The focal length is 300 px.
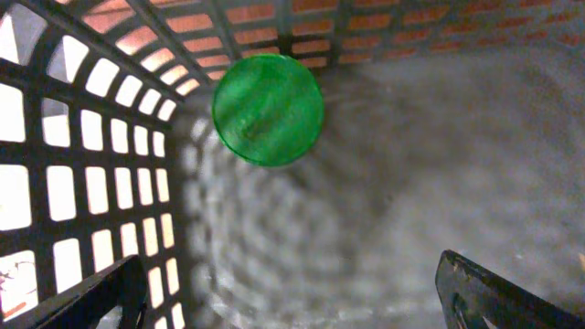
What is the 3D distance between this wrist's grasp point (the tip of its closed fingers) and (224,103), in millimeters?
107

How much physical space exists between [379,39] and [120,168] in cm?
19.4

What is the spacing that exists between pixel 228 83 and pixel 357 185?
136 mm

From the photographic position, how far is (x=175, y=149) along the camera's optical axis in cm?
24.6

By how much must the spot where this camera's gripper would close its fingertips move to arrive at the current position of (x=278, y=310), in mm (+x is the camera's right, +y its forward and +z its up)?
(-12, 150, -87)

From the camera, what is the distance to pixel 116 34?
0.498ft

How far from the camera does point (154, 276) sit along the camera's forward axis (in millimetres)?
210

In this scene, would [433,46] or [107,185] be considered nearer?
[107,185]

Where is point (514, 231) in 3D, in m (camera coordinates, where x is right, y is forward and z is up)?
(0.184, 0.244, -0.055)

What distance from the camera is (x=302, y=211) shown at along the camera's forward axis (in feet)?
0.81

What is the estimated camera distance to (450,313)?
8.6 cm

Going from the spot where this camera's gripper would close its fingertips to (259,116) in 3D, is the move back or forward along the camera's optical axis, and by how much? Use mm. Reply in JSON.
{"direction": "forward", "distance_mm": 73}

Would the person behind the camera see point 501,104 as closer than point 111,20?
No

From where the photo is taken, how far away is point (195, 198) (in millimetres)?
249

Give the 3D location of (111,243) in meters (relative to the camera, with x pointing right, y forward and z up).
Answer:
(-0.108, 0.176, -0.047)

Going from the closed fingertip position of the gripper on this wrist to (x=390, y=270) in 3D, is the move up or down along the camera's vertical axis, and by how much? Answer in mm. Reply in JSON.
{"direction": "down", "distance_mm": 54}

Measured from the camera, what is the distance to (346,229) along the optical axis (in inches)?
9.71

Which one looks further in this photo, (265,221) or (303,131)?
(265,221)

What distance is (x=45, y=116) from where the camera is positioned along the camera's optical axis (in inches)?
5.52

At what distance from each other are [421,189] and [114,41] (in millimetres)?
237

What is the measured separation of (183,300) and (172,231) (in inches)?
2.21

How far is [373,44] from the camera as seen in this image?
0.21m

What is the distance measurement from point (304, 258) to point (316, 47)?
16.4 cm

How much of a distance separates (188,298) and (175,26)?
0.20m

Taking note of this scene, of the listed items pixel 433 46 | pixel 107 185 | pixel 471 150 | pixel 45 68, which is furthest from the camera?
pixel 471 150

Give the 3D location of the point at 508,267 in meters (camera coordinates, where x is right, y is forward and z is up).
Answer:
(0.179, 0.244, -0.085)

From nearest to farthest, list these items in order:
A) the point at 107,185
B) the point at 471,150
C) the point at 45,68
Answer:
the point at 45,68
the point at 107,185
the point at 471,150
